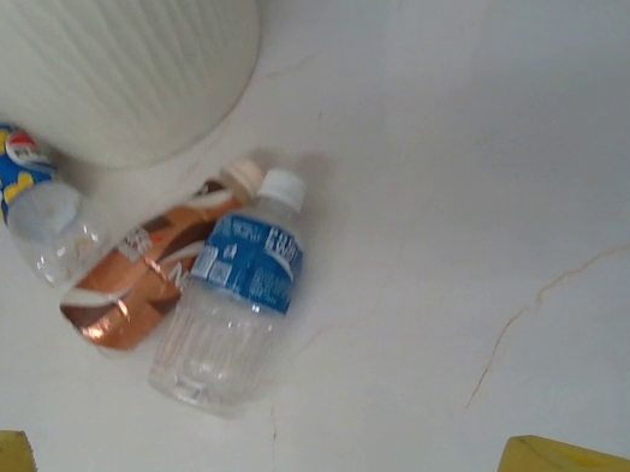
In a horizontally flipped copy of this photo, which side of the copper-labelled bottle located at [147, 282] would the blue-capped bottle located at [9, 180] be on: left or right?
right
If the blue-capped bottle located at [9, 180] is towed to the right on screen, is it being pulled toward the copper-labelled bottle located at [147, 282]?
yes
